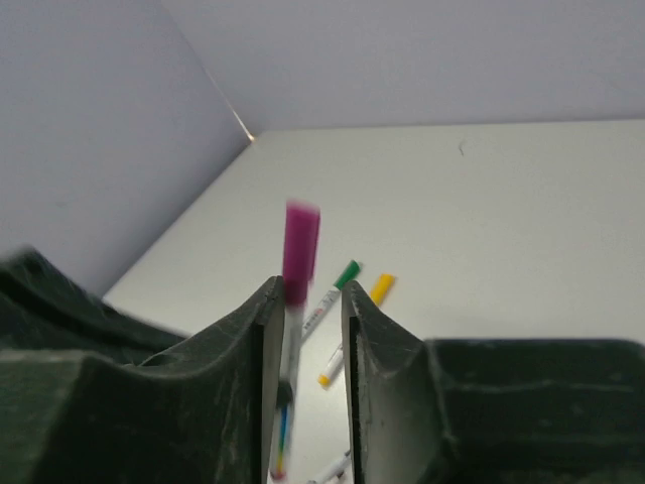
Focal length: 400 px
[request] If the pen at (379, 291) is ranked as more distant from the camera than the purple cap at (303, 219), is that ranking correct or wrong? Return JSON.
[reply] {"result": "correct"}
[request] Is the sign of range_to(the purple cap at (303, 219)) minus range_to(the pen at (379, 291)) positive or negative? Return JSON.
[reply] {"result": "negative"}
